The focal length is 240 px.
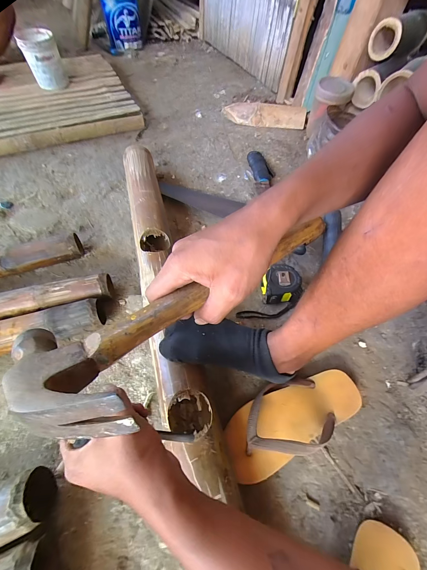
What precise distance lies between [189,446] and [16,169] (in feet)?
2.88

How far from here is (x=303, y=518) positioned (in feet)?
1.11

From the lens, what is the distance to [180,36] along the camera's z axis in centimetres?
135.8

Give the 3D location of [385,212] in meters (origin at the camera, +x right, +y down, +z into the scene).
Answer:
(0.125, -0.052, 0.177)

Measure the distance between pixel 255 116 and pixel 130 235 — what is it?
2.045 ft

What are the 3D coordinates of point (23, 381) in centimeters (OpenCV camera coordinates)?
(-12.0, 6.1, 15.4)

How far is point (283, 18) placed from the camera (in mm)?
860

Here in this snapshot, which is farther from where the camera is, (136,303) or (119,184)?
(119,184)

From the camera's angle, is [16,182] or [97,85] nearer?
[16,182]

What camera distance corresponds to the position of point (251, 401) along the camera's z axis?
1.301 feet

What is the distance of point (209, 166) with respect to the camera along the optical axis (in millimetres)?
746

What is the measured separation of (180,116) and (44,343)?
37.94 inches

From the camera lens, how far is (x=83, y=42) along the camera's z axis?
3.903 ft

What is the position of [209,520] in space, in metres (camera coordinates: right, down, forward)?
(-0.003, 0.180, 0.187)

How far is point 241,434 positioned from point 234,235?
0.32 metres

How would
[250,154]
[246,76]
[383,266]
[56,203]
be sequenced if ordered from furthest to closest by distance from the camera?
[246,76]
[250,154]
[56,203]
[383,266]

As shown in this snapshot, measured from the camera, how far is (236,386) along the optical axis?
16.45 inches

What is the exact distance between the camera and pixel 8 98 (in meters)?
0.83

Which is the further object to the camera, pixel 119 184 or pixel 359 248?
pixel 119 184

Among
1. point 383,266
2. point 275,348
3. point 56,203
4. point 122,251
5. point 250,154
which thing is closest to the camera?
point 383,266

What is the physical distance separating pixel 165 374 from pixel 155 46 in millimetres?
1710

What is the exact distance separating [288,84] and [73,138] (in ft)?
2.67

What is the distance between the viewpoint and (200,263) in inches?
7.65
